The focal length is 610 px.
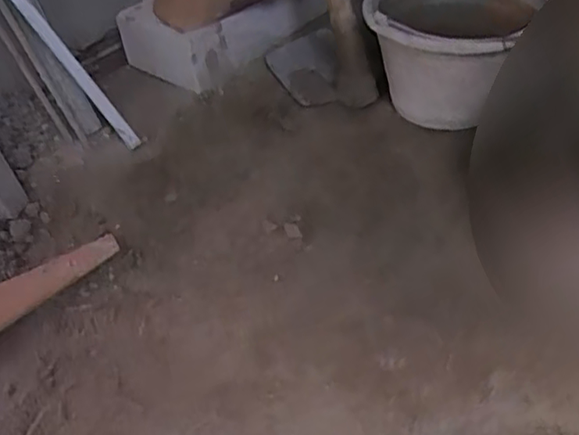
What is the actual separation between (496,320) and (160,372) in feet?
1.200

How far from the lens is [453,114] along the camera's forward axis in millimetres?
877

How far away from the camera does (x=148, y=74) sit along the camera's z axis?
1119 mm

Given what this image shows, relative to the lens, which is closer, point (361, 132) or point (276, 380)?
point (276, 380)

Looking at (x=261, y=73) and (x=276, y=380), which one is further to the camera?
(x=261, y=73)

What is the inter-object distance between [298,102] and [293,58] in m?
0.182

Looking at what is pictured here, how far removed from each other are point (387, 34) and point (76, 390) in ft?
1.869

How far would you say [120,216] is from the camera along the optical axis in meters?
0.805

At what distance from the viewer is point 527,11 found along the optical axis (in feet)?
2.803

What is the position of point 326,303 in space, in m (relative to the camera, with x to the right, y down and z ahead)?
(0.043, 0.100, 0.716)

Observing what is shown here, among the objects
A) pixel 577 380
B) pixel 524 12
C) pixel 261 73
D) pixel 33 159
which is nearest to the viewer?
pixel 577 380

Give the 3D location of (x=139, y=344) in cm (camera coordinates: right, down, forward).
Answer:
(-16.8, 14.2, 68.2)

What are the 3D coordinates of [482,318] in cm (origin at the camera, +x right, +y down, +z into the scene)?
(21.0, 11.0, 67.6)

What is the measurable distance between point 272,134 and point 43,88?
14.99 inches

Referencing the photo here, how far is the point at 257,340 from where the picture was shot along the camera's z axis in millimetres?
682

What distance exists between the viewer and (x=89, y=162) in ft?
2.999

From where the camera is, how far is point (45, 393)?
25.27 inches

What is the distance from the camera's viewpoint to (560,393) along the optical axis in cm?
59.9

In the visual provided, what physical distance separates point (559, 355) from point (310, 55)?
2.296ft

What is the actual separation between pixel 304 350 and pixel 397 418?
123 millimetres

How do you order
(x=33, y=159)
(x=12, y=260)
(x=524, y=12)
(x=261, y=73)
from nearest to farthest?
(x=12, y=260), (x=524, y=12), (x=33, y=159), (x=261, y=73)

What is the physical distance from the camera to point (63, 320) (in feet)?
2.329
